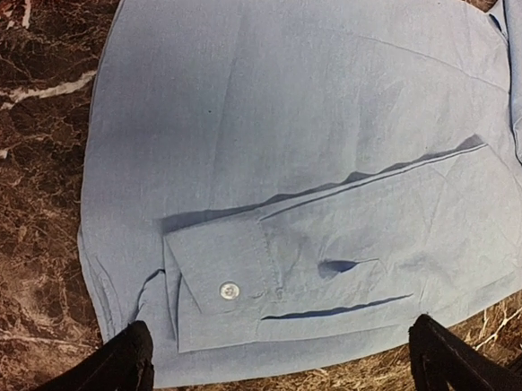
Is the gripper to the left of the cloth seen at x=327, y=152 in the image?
yes
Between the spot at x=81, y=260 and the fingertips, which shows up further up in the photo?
the spot at x=81, y=260
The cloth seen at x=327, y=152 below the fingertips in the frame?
no
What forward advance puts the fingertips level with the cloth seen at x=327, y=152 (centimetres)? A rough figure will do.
about 14 centimetres
